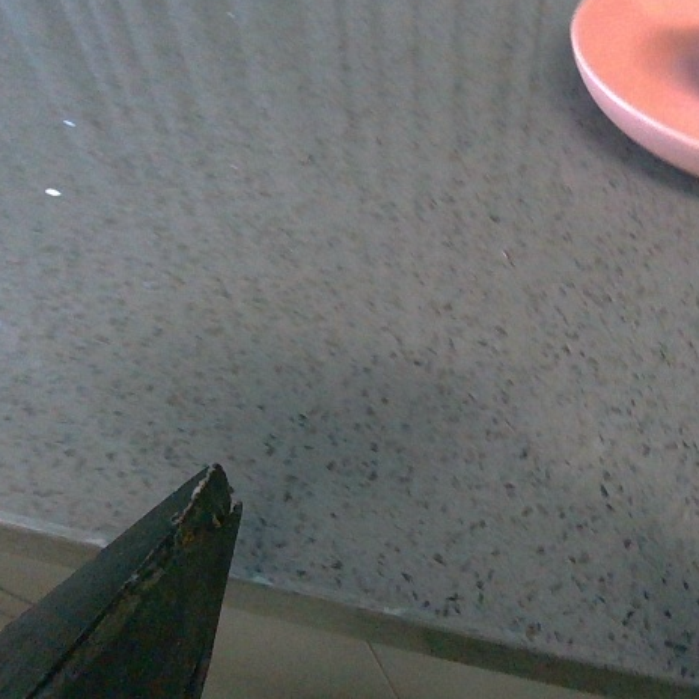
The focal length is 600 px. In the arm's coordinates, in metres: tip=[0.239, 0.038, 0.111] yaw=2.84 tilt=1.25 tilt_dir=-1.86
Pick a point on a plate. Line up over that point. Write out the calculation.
Plate: at (645, 29)
Spot straight below the gripper: (459, 591)
Error right in the image: about 0.105 m
Error up in the image: about 0.271 m
Image right, in the arm's axes = (cos(yaw), sin(yaw)) = (cos(2.84), sin(2.84)) = (-0.955, 0.297)
Image up, in the arm's axes = (-sin(yaw), cos(yaw)) = (-0.297, -0.955)
Move = error right * image right + error up * image up = 0.105 * (-0.955, 0.297) + 0.271 * (-0.297, -0.955) = (-0.181, -0.228) m
New position = tip + move = (0.239, 0.038) + (-0.181, -0.228) = (0.058, -0.190) m
Length of the move = sqrt((-0.181)^2 + (-0.228)^2) = 0.291 m
Lined up already (within 0.02 m)? 0.291 >= 0.02, so no
